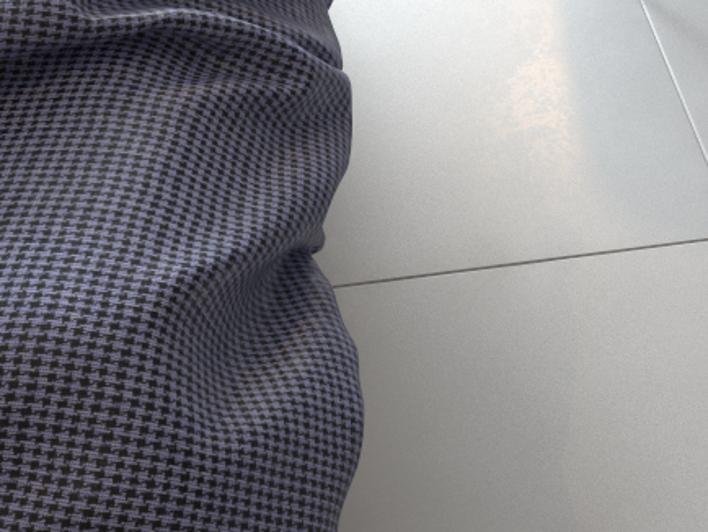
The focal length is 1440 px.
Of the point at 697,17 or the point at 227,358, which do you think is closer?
the point at 227,358

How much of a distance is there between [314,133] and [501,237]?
51cm

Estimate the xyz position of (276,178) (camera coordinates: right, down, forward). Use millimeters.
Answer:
(-65, -74, 1229)

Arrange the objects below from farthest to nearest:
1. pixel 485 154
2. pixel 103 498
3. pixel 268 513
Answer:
pixel 485 154 > pixel 268 513 > pixel 103 498

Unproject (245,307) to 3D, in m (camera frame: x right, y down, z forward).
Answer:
(-0.09, 0.03, 1.21)

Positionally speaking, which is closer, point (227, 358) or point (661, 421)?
point (227, 358)

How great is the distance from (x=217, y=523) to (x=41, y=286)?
0.68 feet

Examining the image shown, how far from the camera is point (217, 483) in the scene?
3.46ft

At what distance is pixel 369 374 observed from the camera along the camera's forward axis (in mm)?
1643

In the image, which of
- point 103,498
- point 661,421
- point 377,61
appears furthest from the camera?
point 377,61

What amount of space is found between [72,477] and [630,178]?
3.24 ft

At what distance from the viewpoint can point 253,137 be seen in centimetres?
124

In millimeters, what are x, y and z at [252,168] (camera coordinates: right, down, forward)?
(-86, -82, 1220)

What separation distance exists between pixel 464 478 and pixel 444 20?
28.9 inches

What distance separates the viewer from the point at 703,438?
5.15ft

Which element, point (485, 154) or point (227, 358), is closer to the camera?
point (227, 358)

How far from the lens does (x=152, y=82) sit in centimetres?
120

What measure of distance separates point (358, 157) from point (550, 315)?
13.5 inches

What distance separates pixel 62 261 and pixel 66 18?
0.70ft

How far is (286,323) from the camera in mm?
1231

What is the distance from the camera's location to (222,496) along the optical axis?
106 cm

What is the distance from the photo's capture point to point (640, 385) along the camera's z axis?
5.30 ft

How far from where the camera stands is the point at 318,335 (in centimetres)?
122
